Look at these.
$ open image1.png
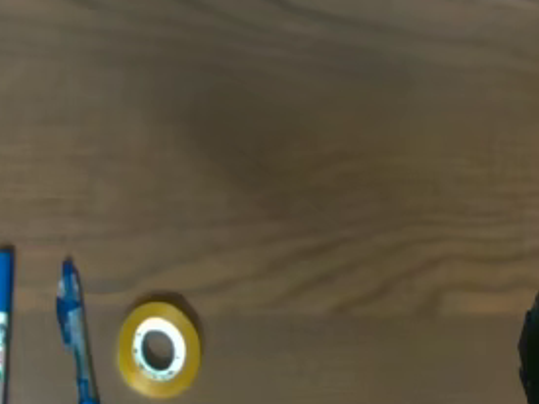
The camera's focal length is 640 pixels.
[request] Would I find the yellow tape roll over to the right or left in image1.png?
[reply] left
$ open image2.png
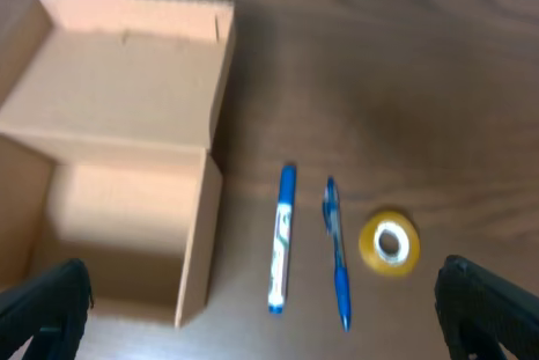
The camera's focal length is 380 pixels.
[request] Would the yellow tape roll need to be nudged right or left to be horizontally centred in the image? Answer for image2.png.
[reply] left
